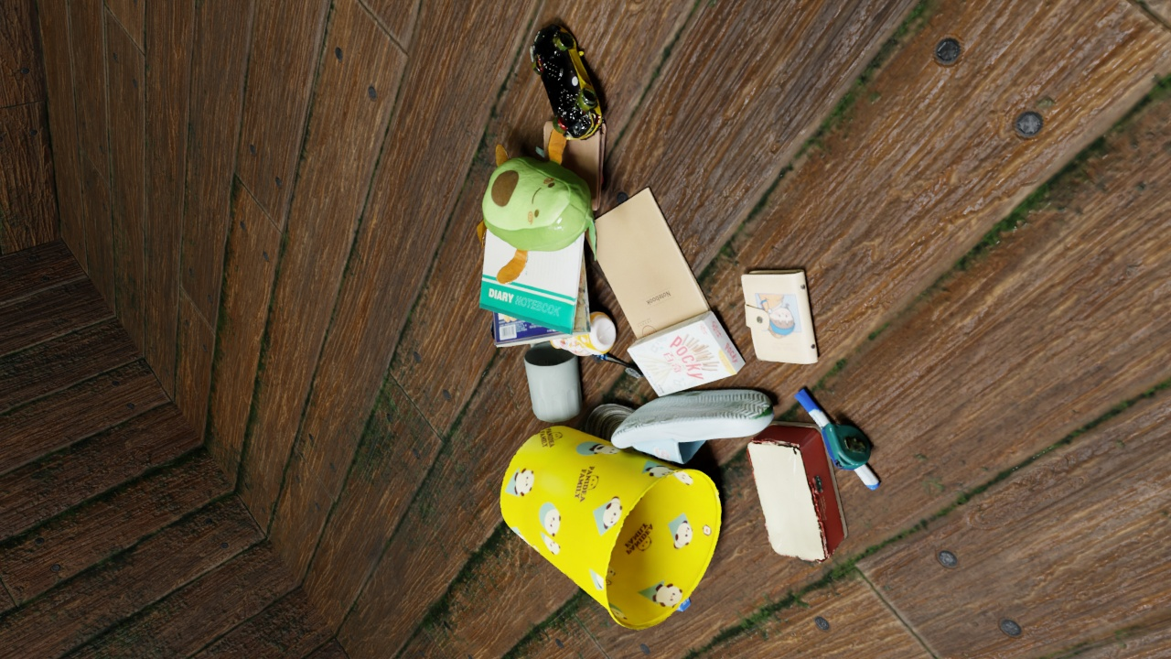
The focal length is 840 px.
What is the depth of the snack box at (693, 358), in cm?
113.5
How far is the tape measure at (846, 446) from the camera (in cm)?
99.6
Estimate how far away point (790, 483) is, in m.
1.032
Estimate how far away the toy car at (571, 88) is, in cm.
108.5
